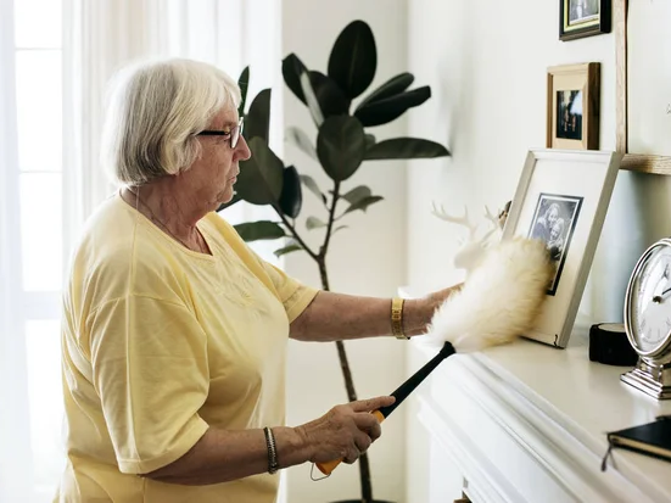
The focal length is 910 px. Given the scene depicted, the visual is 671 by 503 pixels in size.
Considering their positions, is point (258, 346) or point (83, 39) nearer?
point (258, 346)

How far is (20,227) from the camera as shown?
3.14 m

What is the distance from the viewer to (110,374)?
1.37 m

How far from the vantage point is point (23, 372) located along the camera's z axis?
3.20m

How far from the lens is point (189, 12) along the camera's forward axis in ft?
9.77

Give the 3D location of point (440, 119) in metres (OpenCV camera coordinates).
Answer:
(0.30, -0.37, 2.60)

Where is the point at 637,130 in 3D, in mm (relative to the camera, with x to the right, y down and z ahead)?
(456, -182, 1380)

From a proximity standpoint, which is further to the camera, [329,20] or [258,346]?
[329,20]

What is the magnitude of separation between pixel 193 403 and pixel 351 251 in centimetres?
174

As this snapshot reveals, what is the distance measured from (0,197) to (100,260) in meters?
1.86

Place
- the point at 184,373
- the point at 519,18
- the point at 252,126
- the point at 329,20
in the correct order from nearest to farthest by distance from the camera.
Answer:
1. the point at 184,373
2. the point at 519,18
3. the point at 252,126
4. the point at 329,20

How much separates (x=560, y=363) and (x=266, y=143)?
4.42 ft

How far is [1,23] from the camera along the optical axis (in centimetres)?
303

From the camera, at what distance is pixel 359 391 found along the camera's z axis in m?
3.15

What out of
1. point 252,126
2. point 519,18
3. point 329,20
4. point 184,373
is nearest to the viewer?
point 184,373

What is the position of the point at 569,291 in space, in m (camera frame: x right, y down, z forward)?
(0.35, 0.06, 1.39)

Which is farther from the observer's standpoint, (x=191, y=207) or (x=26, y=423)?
(x=26, y=423)

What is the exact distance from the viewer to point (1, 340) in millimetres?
3143

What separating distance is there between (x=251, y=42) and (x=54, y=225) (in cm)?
94

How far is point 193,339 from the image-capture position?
4.62 feet

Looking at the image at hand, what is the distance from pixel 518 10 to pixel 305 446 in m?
1.03

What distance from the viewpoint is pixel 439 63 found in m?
2.58

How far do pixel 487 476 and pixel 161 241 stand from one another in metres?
0.67
